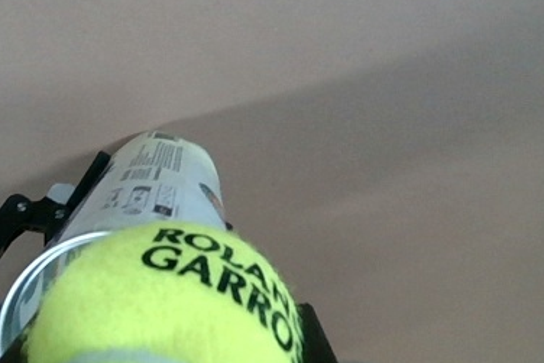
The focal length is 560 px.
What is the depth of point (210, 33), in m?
0.35
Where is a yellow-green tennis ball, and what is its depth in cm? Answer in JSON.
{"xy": [165, 340], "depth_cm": 11.0}
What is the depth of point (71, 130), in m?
0.36
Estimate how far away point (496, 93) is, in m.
0.38
